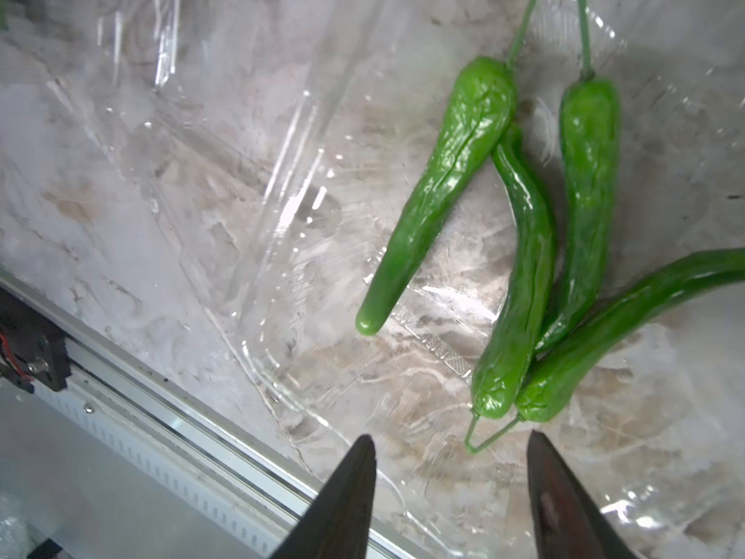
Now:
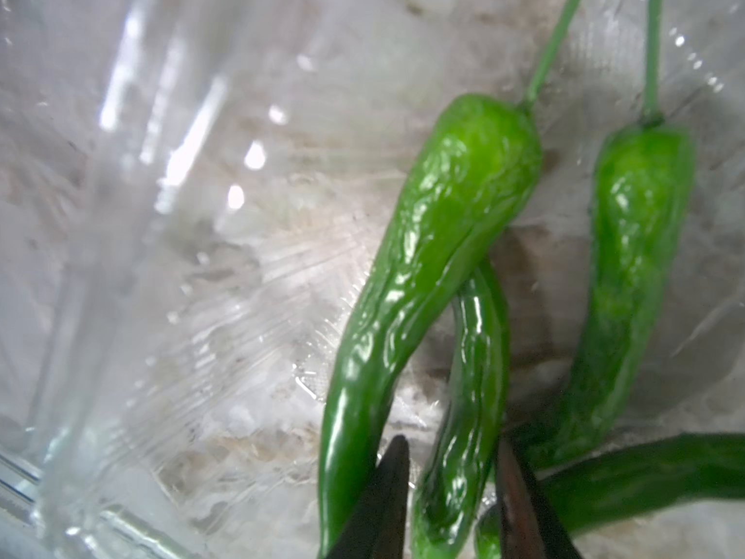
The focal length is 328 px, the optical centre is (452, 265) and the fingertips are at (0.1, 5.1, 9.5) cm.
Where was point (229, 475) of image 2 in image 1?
[316, 382]
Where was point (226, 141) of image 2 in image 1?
[330, 121]
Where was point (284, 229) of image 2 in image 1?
[357, 179]
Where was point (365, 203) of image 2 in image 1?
[409, 154]
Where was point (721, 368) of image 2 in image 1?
[662, 242]
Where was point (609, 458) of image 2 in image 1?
[599, 311]
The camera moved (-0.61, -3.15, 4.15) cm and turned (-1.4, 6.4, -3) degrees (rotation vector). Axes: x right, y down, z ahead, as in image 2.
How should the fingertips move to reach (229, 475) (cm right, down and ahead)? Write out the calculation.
In image 1: (316, 382)
Lens distortion: small
Without the rotation = (316, 382) rotated by (1.4, -6.4, 3) degrees = (266, 371)
Parallax in y = 371 - 475 = -104 px
Pixels from centre = 371 - 265 = 106 px
Depth = (focal length * move down - pixels from centre * move ahead) / parallax = (328 * (-3.15) - 106 * 4.15) / (-104) = (-1033.2 - 439.9) / (-104) = -1473.1 / (-104) = 14.2 cm
Right of the camera ~ -9.7 cm
Down from the camera ~ 8.6 cm
From the fingertips = (right, down, depth) - fingertips = (-9.7, 8.6, 14.2) - (0.1, 5.1, 9.5) = (-9.8, 3.5, 4.7) cm
Is that point where the fingertips would close? no
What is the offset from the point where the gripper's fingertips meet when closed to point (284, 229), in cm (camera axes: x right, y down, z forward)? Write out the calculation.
In image 1: (357, 179)
Lens distortion: small, but non-square pixels can throw off triangulation
Estimated depth ~ 9.8 cm
Right of the camera = (x - centre x) * depth / focal length = (284 - 452) * 9.8 / 328 = -5.0 cm
Down from the camera = (y - centre y) * depth / focal length = (229 - 265) * 9.8 / 328 = -1.1 cm
From the fingertips = (right, down, depth) - fingertips = (-5.0, -1.1, 9.8) - (0.1, 5.1, 9.5) = (-5.1, -6.2, 0.3) cm
Is that point where the fingertips would close? no
